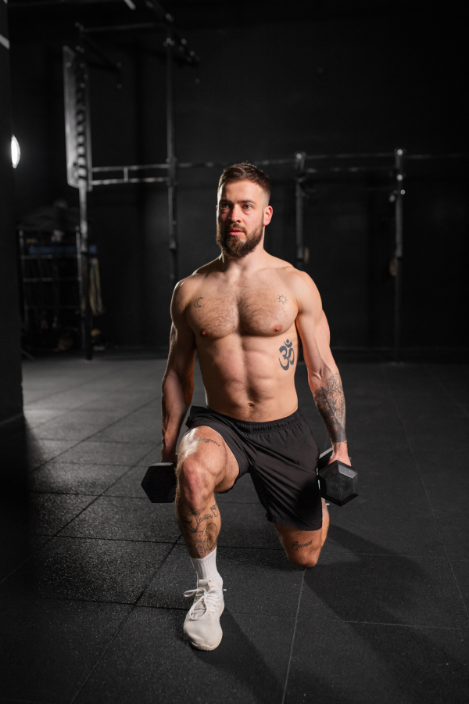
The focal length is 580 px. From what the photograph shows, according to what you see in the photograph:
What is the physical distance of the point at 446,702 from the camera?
4.27ft

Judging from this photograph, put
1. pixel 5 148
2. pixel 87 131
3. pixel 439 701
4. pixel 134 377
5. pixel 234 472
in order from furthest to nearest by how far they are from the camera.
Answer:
pixel 87 131, pixel 134 377, pixel 5 148, pixel 234 472, pixel 439 701

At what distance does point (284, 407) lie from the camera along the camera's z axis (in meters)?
1.92

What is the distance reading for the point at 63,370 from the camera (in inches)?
260

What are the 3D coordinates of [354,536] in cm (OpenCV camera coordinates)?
(46, 71, 221)

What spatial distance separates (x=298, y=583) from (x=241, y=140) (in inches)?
272

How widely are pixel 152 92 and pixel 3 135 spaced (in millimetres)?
4319

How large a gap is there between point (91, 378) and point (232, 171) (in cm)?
455

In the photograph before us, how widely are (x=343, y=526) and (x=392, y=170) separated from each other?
18.5 feet

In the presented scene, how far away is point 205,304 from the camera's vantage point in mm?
1874

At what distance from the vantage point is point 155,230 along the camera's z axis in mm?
8086

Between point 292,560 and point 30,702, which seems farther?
point 292,560

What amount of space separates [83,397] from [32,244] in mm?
4011

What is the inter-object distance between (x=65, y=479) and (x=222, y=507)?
2.83 ft

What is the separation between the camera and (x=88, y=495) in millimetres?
2666

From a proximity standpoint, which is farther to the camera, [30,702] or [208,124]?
[208,124]

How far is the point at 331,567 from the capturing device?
1961 millimetres

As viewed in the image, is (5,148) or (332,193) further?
(332,193)

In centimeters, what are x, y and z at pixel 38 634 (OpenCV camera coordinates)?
(-54, 77, 158)

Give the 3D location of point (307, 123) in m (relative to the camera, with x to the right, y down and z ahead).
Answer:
(0.97, -3.02, 7.63)

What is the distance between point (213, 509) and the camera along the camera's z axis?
5.36ft

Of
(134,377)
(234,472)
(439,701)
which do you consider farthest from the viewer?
(134,377)

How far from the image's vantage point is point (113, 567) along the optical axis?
1.97m
